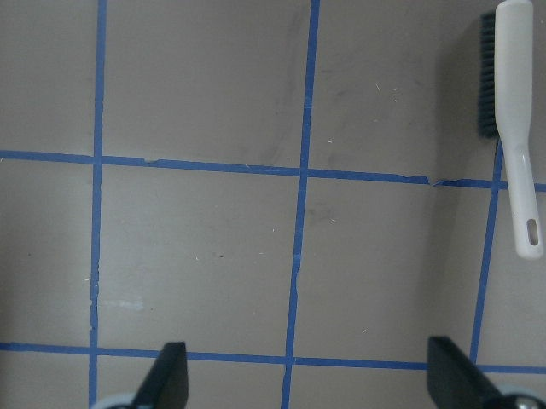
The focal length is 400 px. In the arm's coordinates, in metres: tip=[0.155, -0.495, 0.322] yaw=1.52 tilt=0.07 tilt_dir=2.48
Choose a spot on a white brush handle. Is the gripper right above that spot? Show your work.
White brush handle: pixel (514, 13)
Where the gripper would land: (276, 241)
Offset right in the picture ≈ 0.251 m
Offset up in the picture ≈ 0.243 m
Picture right, in the arm's axes = (cos(yaw), sin(yaw)) = (cos(1.52), sin(1.52)) = (0.051, 0.999)
Picture up, in the arm's axes = (-sin(yaw), cos(yaw)) = (-0.999, 0.051)
Move = offset right × picture right + offset up × picture up = 0.251 × (0.051, 0.999) + 0.243 × (-0.999, 0.051) = (-0.230, 0.263) m
Goal = tip + move = (0.155, -0.495) + (-0.230, 0.263) = (-0.075, -0.232) m
Distance to move = √((-0.230)² + 0.263²) = 0.349 m
Lined up (within 0.02 m)? 0.349 ≥ 0.02, so no
